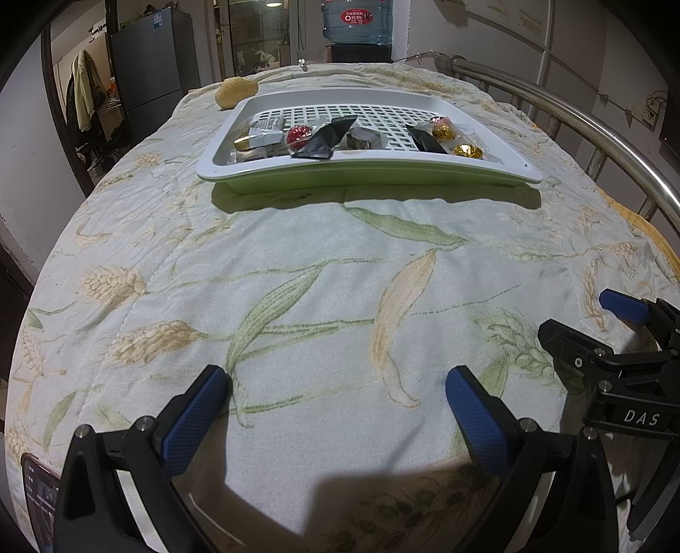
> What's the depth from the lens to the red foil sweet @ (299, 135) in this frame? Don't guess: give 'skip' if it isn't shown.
19.9 cm
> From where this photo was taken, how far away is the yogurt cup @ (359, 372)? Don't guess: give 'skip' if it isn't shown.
skip
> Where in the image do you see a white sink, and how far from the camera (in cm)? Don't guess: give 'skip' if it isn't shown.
skip
